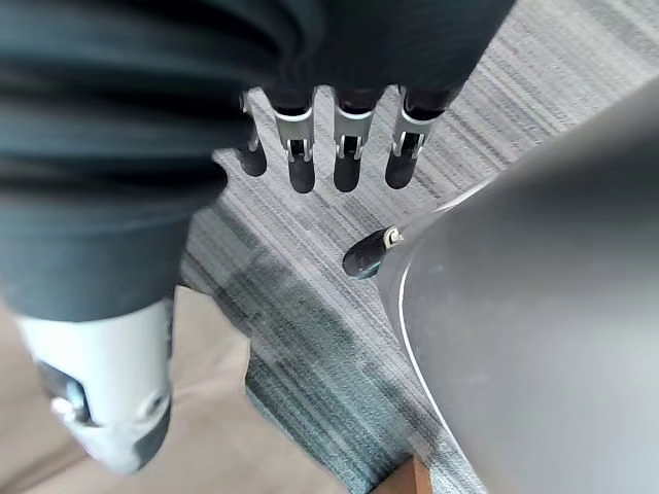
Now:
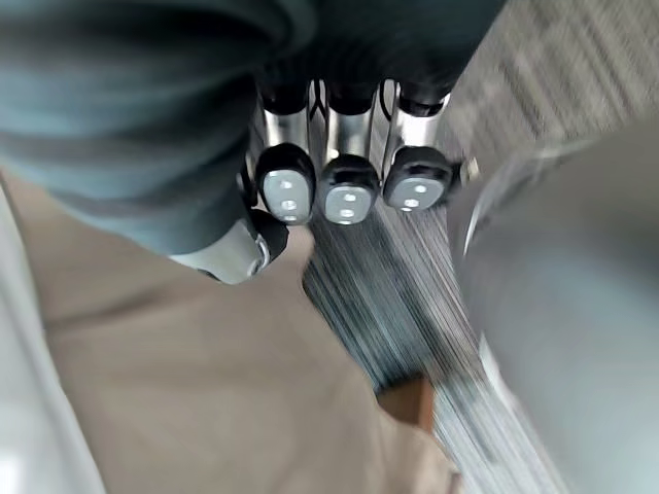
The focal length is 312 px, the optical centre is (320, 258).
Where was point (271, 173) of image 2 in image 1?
moved
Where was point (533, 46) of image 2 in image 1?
hidden
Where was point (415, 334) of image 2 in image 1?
[391, 411]
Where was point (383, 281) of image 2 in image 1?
[341, 360]
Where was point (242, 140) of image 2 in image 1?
on the gripper
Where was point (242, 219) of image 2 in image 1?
on the gripper
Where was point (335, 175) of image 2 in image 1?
moved
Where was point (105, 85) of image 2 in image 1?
moved
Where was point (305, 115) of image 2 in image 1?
on the gripper
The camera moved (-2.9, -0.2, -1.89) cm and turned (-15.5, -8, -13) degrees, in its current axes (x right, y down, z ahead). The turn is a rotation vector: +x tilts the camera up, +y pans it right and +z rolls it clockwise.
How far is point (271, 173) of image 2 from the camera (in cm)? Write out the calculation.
Same point in image 1: it moved, so can't triangulate
Depth by eye ≈ 10.1 cm
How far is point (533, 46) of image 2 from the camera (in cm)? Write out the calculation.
Same point in image 1: hidden, so can't triangulate
Depth by eye ≈ 47.2 cm
